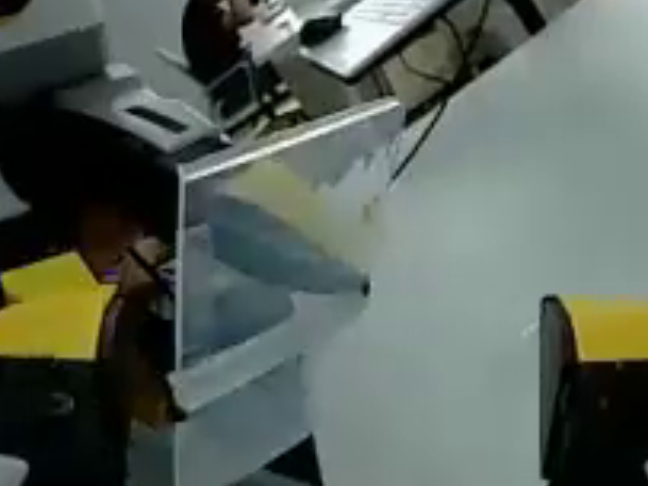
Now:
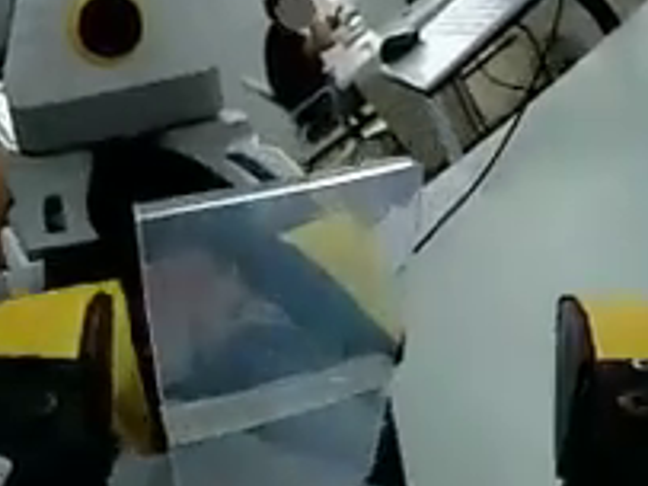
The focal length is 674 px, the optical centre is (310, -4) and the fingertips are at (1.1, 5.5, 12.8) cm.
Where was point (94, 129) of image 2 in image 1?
out of view
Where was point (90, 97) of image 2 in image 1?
out of view
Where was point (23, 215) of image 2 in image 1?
out of view
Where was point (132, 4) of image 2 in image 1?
out of view
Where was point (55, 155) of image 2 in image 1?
out of view
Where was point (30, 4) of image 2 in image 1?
out of view
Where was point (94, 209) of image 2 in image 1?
[11, 178]
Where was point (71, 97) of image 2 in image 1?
out of view
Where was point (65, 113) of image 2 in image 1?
out of view
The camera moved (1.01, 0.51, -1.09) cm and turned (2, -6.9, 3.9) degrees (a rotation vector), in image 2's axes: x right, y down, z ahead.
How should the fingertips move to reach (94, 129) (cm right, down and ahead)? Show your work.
Same point in image 1: out of view, so can't triangulate
Estimated depth ≈ 21.8 cm
Right of the camera ≈ -7.4 cm
Down from the camera ≈ 4.5 cm
From the fingertips = (right, down, depth) − fingertips = (-7.4, 4.5, 21.8) − (1.1, 5.5, 12.8) = (-8.5, -1.0, 9.0) cm
Between the fingers? no
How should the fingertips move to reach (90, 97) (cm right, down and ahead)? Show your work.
Same point in image 1: out of view, so can't triangulate
Estimated depth ≈ 21.5 cm
Right of the camera ≈ -7.3 cm
Down from the camera ≈ 3.4 cm
From the fingertips = (right, down, depth) − fingertips = (-7.3, 3.4, 21.5) − (1.1, 5.5, 12.8) = (-8.4, -2.1, 8.7) cm
Between the fingers? no
